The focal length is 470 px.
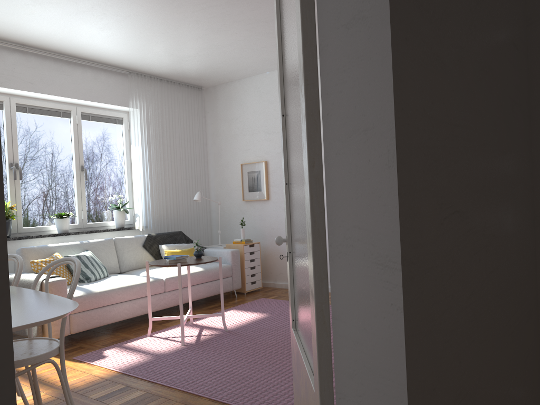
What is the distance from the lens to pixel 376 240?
58cm

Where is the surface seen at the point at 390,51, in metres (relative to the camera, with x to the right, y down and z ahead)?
(0.15, -0.19, 0.56)

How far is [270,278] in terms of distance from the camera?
6403 millimetres

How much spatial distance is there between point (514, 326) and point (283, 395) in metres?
1.89

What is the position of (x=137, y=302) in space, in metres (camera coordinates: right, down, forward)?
(-1.29, 0.90, 4.56)

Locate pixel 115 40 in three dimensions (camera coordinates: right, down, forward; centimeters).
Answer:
(-160, -176, 484)

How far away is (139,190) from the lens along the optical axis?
5.90m

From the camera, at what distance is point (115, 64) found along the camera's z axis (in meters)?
5.60

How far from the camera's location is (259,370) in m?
3.20

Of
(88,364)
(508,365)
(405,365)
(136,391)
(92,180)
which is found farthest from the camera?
(92,180)

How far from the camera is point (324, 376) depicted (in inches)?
24.8

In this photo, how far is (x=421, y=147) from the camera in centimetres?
64

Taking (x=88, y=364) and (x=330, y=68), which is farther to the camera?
(x=88, y=364)

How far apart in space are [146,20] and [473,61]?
408 centimetres

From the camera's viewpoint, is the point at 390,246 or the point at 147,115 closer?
the point at 390,246

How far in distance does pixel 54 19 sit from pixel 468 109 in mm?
4378

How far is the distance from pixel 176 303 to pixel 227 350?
146 centimetres

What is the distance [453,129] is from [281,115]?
0.38 m

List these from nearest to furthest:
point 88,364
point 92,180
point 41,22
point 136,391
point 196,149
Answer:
point 136,391, point 88,364, point 41,22, point 92,180, point 196,149

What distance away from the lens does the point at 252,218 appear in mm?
6546

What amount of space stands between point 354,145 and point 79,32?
4.72 meters

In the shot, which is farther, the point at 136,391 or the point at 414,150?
the point at 136,391

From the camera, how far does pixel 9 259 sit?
2830mm
